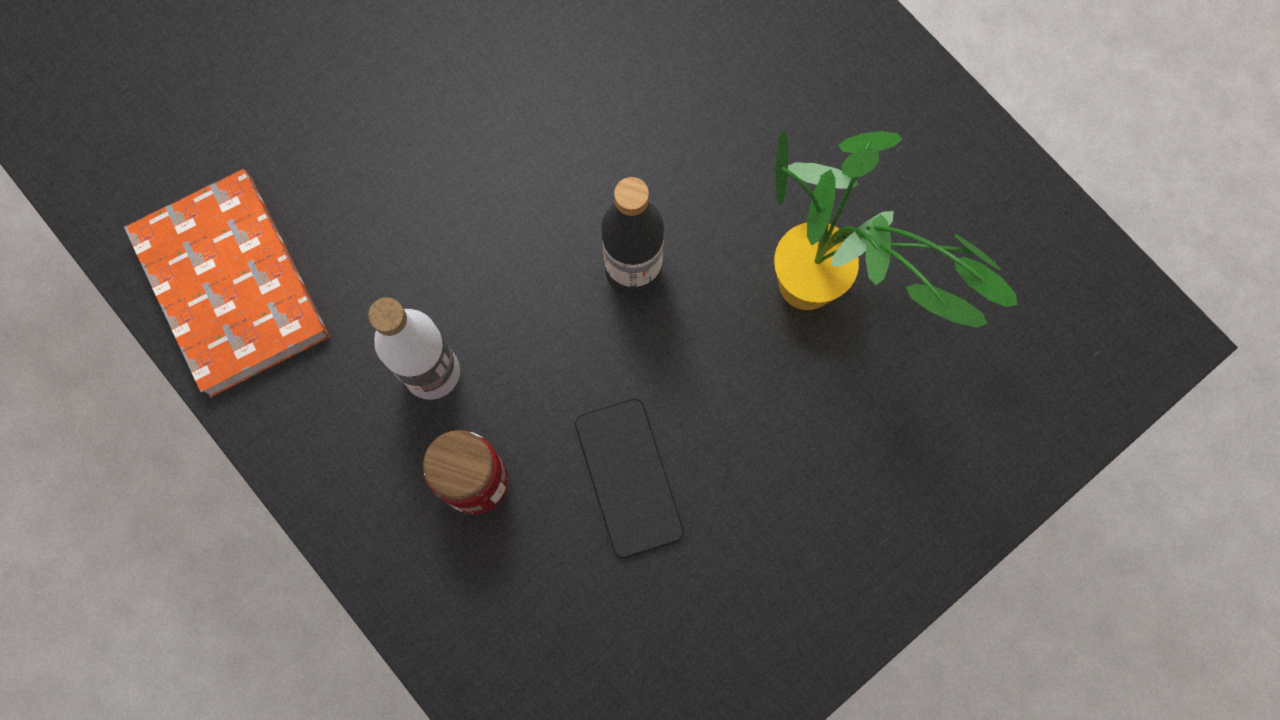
> What's the camera depth reading for the jar at (465, 472)?
Maybe 1.14 m.
> How distant is the spot at pixel (178, 301) from the bottle at (413, 349)?
roughly 0.32 m
> Find the distance between the book at (226, 283) and the camera.
1.28 m, roughly.
> Please report the distance between the lens and the bottle at (413, 349).
Somewhere near 1.12 m.
> Guess how far the spot at pixel (201, 373) is from the lens.
Depth: 1.26 m.
